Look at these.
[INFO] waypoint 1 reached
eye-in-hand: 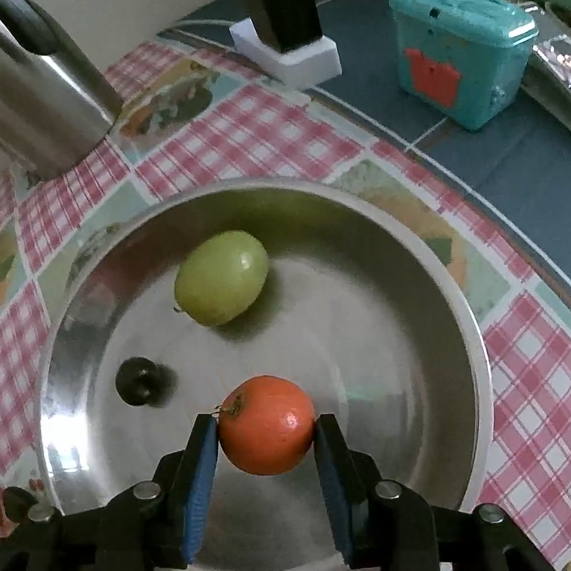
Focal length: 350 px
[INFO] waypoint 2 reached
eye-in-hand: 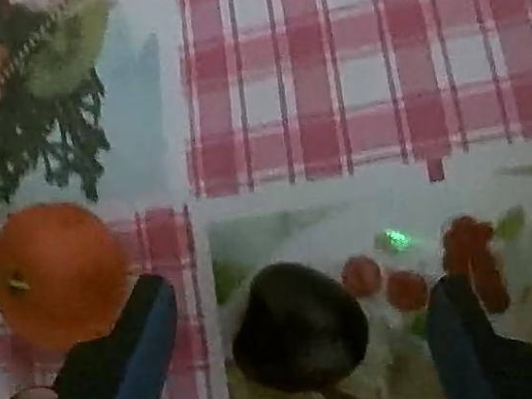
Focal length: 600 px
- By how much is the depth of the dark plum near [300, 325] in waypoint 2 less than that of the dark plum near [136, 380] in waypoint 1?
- 0.061 m
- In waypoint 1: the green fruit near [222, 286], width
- 0.050 m
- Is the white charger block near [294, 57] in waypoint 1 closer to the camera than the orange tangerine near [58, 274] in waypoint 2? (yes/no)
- no
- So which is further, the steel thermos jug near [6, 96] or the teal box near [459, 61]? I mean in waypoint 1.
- the steel thermos jug
